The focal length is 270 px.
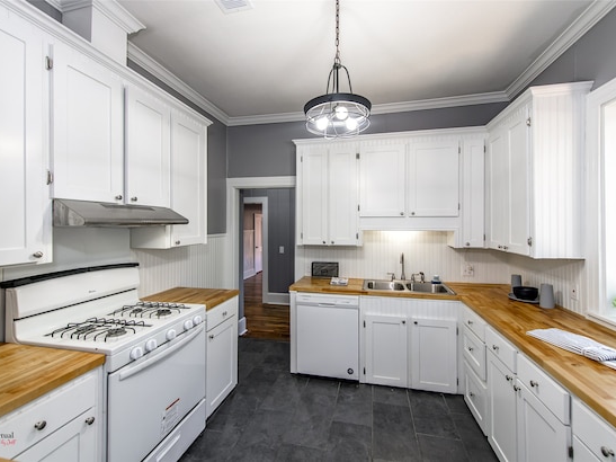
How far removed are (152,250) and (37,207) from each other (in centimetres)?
114

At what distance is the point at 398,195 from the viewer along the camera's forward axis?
9.46ft

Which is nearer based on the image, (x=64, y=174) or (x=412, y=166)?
(x=64, y=174)

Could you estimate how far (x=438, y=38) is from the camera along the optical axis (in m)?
2.06

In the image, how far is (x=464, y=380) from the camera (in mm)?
2426

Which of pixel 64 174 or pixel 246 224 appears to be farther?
pixel 246 224

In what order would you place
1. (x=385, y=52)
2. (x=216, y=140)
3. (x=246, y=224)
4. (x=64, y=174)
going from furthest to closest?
(x=246, y=224), (x=216, y=140), (x=385, y=52), (x=64, y=174)

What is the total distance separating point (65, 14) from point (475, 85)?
3.44 m

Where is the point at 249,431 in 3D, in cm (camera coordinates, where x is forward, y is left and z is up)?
(206, 45, -153)

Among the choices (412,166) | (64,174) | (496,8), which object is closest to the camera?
(64,174)

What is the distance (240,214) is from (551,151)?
3.30 meters

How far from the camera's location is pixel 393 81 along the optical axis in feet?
8.78

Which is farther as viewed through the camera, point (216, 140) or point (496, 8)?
point (216, 140)

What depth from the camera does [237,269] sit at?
147 inches

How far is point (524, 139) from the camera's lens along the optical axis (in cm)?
204

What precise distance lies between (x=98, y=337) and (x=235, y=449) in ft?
4.02

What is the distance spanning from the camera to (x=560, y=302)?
2055mm

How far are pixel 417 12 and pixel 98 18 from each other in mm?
2104

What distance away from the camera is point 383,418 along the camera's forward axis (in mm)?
2205

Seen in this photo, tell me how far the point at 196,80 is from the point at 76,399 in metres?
2.73

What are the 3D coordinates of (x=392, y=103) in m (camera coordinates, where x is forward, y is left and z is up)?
(3.12, -0.98, 1.49)

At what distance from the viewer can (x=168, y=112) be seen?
2.19m

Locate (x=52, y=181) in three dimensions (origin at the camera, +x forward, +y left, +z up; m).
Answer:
(1.38, 1.31, 0.25)
